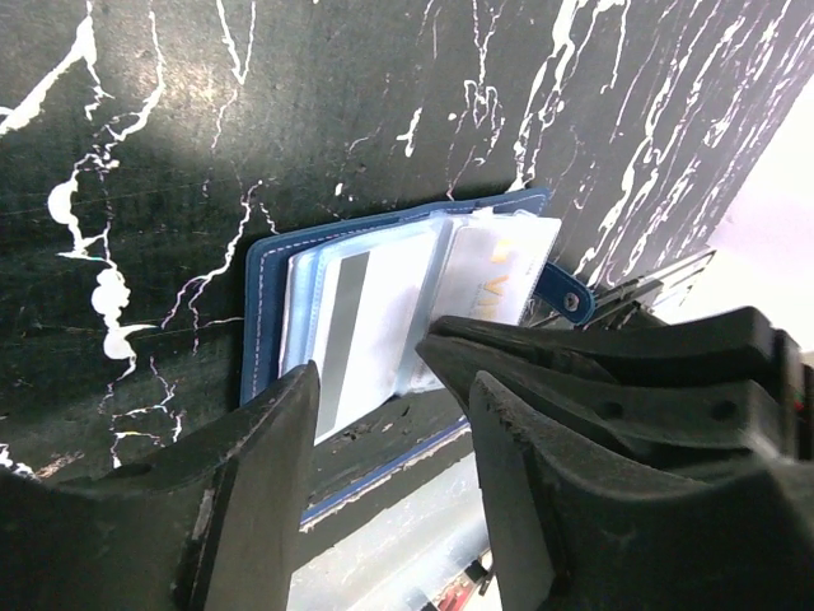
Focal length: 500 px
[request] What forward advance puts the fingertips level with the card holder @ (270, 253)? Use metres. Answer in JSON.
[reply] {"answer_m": 0.023}
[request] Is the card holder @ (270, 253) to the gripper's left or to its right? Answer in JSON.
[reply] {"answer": "left"}
